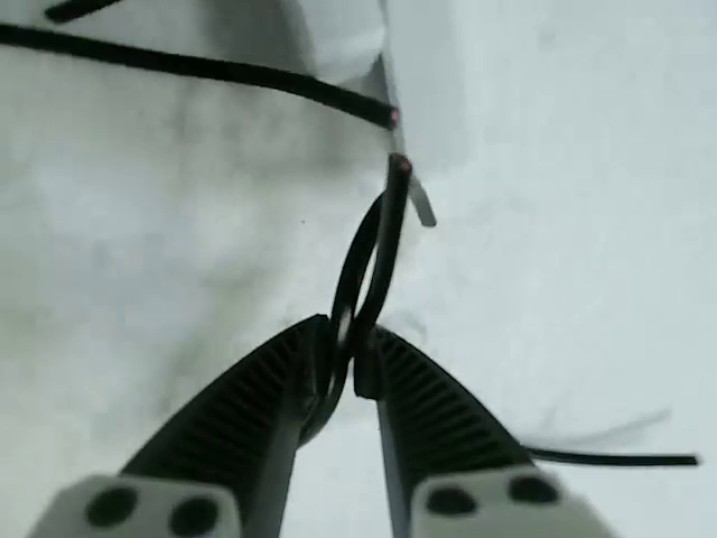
1. Tell me the distance from the camera to the spot at 279,34. [mm] Digits only.
151
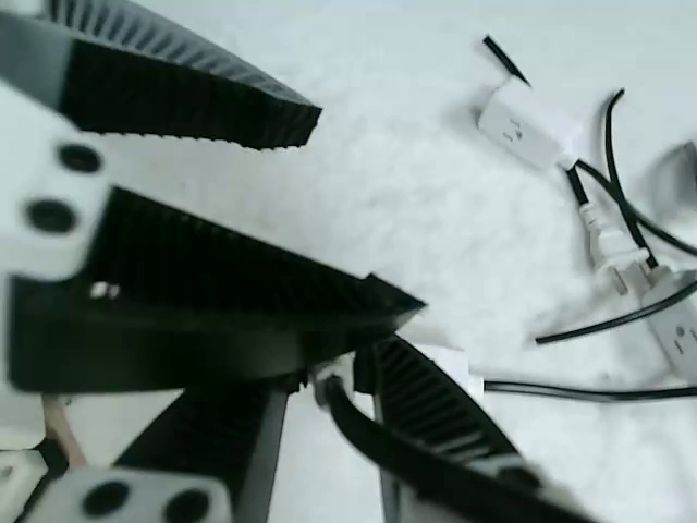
2. Tell me the distance from the camera to the spot at 539,245. [mm] Digits only.
257
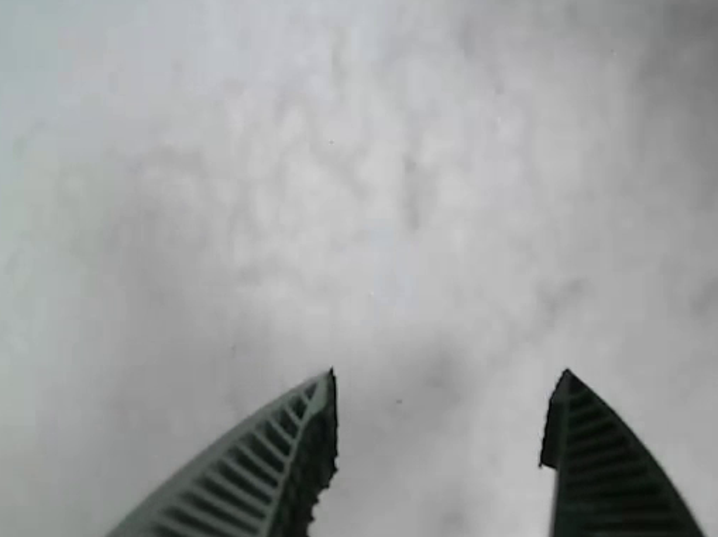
3. Tell me the distance from the camera to the spot at 460,182. [mm] Digits only.
153
